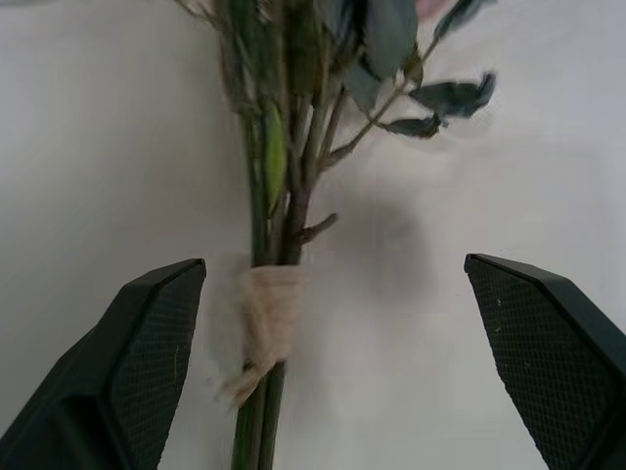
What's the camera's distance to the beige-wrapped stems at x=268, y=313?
The depth is 0.099 meters.

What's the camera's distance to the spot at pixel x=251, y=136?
The depth is 0.109 meters.

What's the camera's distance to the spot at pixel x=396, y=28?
The depth is 0.100 meters.

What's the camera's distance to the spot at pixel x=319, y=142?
The depth is 0.113 meters.

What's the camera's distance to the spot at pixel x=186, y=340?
The depth is 0.088 meters.

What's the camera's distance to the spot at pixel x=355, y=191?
The depth is 0.133 meters.

